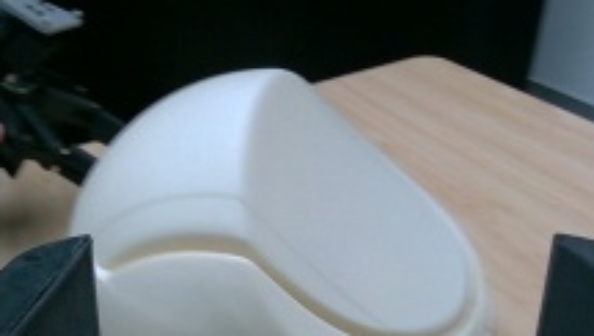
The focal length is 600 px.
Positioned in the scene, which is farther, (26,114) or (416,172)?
(416,172)

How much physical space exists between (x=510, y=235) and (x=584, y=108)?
1.538 m

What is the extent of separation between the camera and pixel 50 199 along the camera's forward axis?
522 millimetres

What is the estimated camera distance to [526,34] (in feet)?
4.996

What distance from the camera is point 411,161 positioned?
0.533 meters

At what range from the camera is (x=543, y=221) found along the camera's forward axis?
1.445ft

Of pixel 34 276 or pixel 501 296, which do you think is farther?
pixel 501 296

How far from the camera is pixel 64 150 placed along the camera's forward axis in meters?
0.409

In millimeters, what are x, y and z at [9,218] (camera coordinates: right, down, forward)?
(-247, 43, 499)

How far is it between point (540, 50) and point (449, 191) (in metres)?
1.569

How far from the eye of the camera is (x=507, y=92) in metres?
0.647

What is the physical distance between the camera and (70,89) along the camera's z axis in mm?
481

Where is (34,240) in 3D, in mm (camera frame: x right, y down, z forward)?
(-212, 59, 468)

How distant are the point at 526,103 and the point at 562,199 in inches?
7.24

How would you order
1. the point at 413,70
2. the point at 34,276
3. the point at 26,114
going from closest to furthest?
the point at 34,276, the point at 26,114, the point at 413,70

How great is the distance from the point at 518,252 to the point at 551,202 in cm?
7.2

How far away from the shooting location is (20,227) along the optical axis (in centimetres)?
48.6

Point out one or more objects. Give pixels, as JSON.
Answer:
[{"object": "dome", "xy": [279, 274]}]
